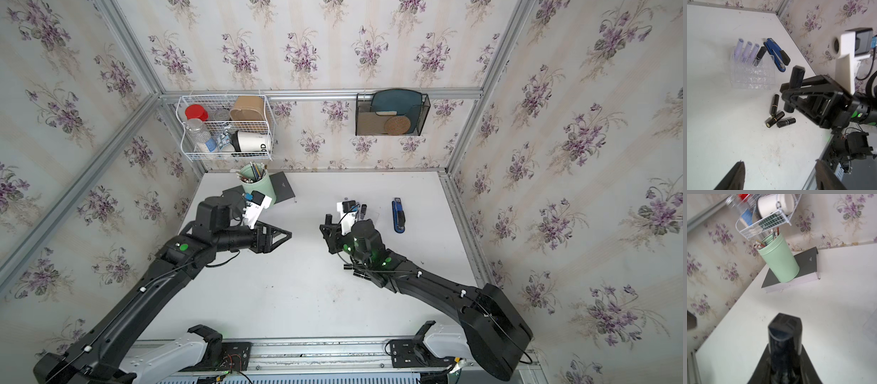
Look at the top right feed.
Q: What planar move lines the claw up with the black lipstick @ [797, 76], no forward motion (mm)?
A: 25mm to the right and 36mm up should do it.
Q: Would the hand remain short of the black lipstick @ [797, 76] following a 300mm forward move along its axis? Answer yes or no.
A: No.
